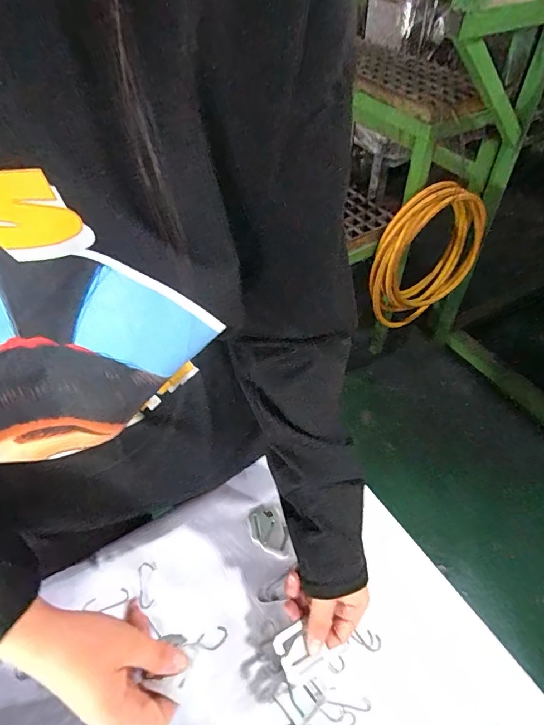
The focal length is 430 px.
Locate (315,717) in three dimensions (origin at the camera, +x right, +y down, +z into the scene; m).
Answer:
(0.038, 0.315, 0.365)

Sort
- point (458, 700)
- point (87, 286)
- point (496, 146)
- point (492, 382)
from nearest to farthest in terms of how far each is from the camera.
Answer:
point (87, 286), point (458, 700), point (496, 146), point (492, 382)

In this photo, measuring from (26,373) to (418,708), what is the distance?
16.84 inches

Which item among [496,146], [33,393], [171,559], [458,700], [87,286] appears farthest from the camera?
[496,146]

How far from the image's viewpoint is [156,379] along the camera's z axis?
0.199 metres

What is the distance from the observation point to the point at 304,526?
1.190ft

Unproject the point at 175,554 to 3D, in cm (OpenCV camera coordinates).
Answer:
(-10.5, 20.9, 46.2)

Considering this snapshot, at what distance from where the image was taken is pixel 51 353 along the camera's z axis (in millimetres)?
189

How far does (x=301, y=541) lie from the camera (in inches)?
14.37

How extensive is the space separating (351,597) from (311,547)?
0.177ft

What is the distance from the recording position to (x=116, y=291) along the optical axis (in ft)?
0.564

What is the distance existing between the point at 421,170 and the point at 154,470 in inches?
35.82

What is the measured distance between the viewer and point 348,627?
0.357 meters

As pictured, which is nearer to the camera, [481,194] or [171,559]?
[171,559]

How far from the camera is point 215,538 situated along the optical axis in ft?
1.545

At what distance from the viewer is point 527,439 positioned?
136.2 cm

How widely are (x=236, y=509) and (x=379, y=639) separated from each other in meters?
0.197

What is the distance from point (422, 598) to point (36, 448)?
0.401 m

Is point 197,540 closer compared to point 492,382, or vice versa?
point 197,540

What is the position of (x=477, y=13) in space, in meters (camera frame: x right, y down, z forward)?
(0.322, -0.544, 0.690)

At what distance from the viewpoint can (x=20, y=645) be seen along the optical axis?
26.7 centimetres

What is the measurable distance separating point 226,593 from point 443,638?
0.721 ft

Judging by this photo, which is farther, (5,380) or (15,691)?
(15,691)
